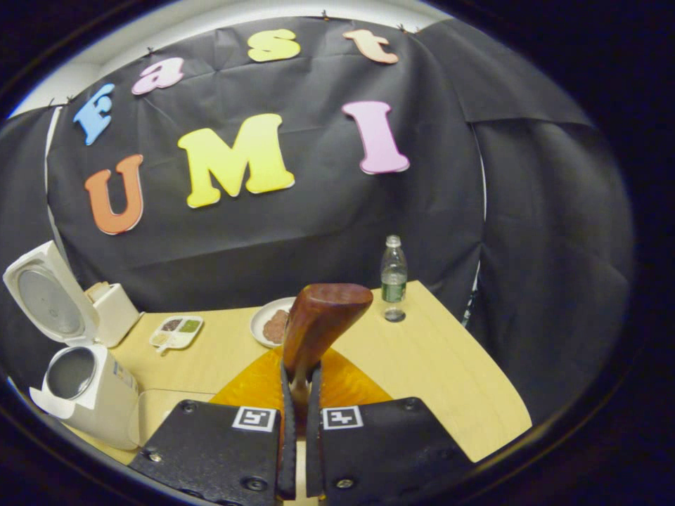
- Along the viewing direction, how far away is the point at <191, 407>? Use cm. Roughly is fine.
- Approximately 5 cm.
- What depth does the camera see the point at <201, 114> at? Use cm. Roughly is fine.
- Approximately 52 cm.
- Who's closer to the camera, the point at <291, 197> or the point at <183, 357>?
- The point at <183, 357>.
